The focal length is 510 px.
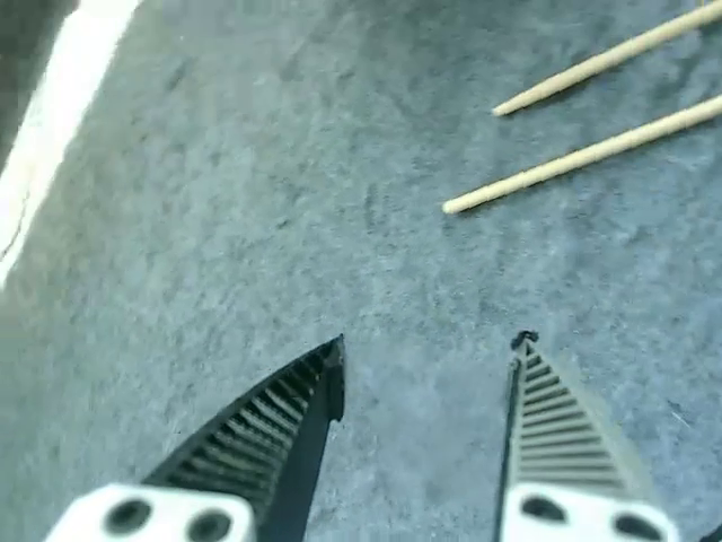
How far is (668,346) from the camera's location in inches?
7.05

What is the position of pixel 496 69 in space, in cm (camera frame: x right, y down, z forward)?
(5.4, -7.9, 20.0)

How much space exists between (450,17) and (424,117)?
0.041 meters

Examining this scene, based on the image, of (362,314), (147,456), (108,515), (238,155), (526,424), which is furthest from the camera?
(147,456)

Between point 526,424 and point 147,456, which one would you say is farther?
point 147,456

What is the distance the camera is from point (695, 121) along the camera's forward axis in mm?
173

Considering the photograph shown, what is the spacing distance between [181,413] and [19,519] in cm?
17.1

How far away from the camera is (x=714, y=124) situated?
6.75 inches

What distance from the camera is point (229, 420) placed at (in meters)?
0.099

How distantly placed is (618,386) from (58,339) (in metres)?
0.304

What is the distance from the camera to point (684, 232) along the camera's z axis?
0.177 metres

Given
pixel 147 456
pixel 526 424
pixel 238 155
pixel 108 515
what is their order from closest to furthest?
1. pixel 108 515
2. pixel 526 424
3. pixel 238 155
4. pixel 147 456

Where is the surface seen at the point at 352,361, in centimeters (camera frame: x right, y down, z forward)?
(-0.3, 4.2, 23.1)

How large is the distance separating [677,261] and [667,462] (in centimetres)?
7.1

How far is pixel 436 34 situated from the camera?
0.210m

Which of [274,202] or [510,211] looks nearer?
[510,211]

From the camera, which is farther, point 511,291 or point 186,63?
point 186,63

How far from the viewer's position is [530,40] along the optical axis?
0.195 meters

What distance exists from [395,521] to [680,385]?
0.129m

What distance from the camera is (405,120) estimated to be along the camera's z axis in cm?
21.6

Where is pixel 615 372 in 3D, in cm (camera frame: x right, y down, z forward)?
(9.3, 3.7, 18.6)

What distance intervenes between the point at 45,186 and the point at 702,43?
339mm

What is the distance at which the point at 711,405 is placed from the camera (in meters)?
0.174
